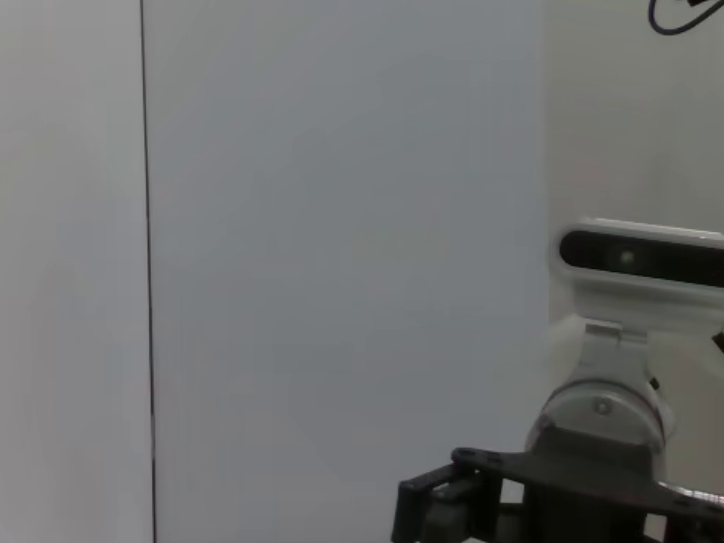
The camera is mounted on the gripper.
Question: the depth at point (664, 214)?
Answer: 161.1 cm

Question: the depth at point (607, 206)?
Answer: 161.7 cm

Question: the depth at point (206, 526)?
Answer: 87.1 cm

Question: the depth at point (134, 503)?
Answer: 84.0 cm

